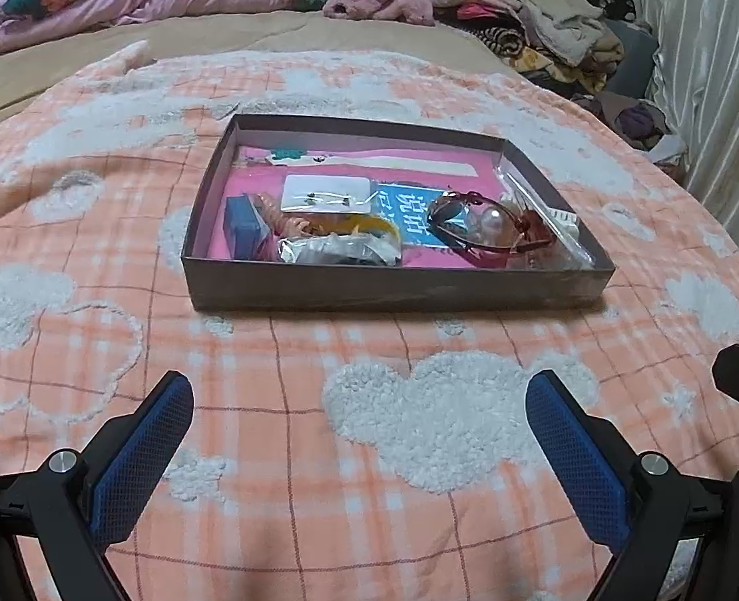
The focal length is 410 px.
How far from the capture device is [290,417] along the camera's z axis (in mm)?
205

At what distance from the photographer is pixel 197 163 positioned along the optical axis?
0.349 meters

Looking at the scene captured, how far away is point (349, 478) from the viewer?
18.9 centimetres

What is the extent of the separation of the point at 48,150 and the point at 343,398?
0.442 meters

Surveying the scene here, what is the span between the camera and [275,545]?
0.160 metres

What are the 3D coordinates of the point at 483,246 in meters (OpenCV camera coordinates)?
(0.087, -0.040, 0.303)

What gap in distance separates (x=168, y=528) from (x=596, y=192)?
541mm

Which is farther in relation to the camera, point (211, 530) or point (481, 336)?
point (481, 336)

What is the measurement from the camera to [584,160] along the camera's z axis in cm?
52.9

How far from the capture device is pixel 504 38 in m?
1.386

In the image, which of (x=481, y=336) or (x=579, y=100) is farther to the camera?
(x=579, y=100)

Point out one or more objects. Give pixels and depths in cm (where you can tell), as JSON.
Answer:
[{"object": "blue box", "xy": [242, 230], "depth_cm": 25.0}, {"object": "peach cloud-patterned blanket", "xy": [290, 385], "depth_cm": 21.6}, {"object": "shallow grey tray", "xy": [390, 296], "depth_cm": 25.3}, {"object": "crumpled clear bag", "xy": [337, 248]}, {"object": "white earring card", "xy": [327, 190], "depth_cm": 29.3}, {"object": "red-brown beaded bracelet", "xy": [480, 230]}]

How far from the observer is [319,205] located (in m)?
0.283

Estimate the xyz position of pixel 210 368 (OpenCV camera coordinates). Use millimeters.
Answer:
(-87, 39, 213)

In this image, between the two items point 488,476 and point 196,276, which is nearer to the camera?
point 488,476

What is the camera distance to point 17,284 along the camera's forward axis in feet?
0.704

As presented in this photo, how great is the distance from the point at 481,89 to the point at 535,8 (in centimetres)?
124.4

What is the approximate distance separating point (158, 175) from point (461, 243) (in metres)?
0.274
